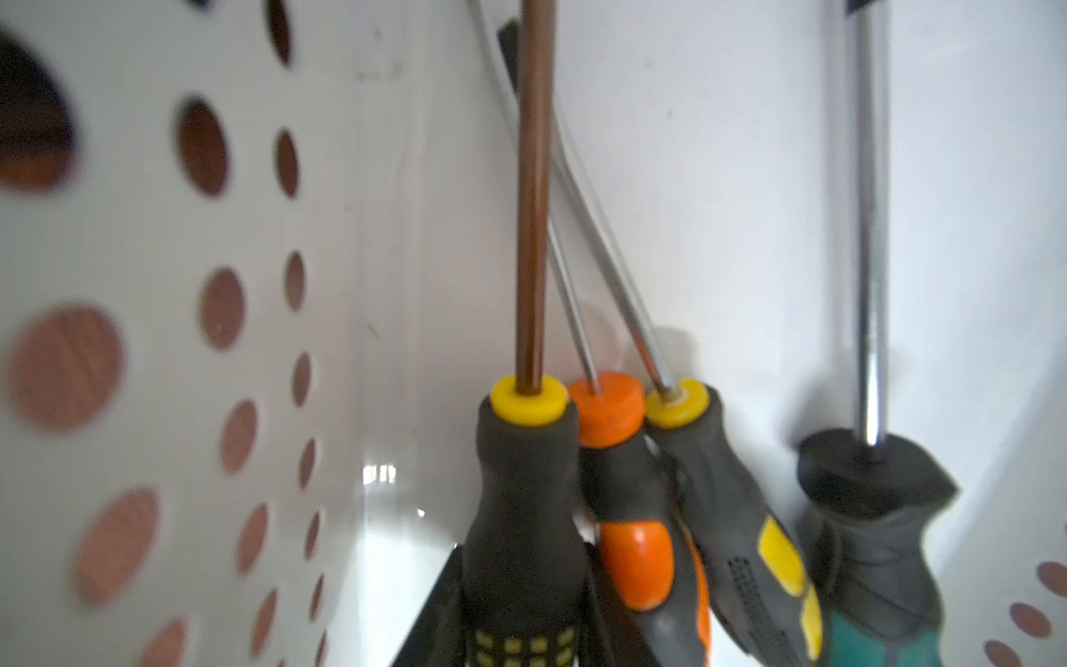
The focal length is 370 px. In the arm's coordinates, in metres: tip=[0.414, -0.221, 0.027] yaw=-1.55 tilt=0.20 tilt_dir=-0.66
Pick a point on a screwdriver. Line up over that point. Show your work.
Screwdriver: at (876, 487)
Spot straight below the gripper: (517, 521)
Error right in the picture ≈ 0.086 m
Error up in the picture ≈ 0.017 m
Picture right, in the arm's axes = (cos(yaw), sin(yaw)) = (cos(-1.55), sin(-1.55)) = (0.021, -1.000)
Picture up, in the arm's axes = (-sin(yaw), cos(yaw)) = (1.000, 0.021)
Move = error right * picture right + error up * picture up = 0.086 * (0.021, -1.000) + 0.017 * (1.000, 0.021) = (0.019, -0.086) m
New position = tip + move = (0.414, -0.221) + (0.019, -0.086) = (0.433, -0.307) m
Length of the move = sqrt(0.019^2 + (-0.086)^2) = 0.088 m
Already lined up (within 0.02 m)? 0.088 >= 0.02, so no
